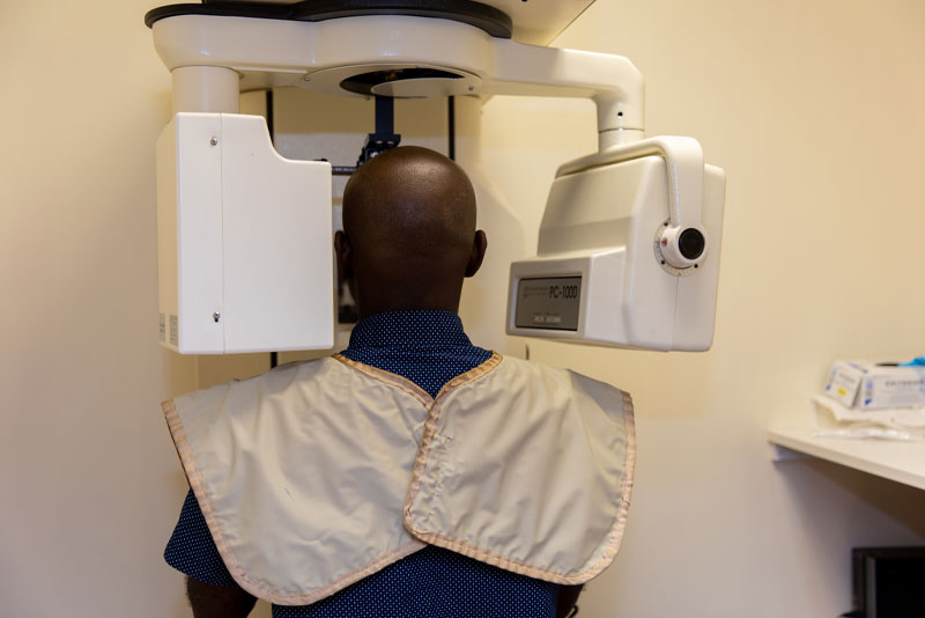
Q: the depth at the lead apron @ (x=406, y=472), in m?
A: Around 1.552 m
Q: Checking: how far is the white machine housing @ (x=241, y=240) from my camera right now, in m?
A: Around 1.581 m
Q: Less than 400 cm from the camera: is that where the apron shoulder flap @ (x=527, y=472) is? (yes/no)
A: Yes
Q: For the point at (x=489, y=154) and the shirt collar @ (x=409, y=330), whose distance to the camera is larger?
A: The point at (x=489, y=154)
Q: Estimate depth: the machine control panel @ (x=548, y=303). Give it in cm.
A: Around 184.1 cm
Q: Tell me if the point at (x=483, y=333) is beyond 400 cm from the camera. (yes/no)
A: No
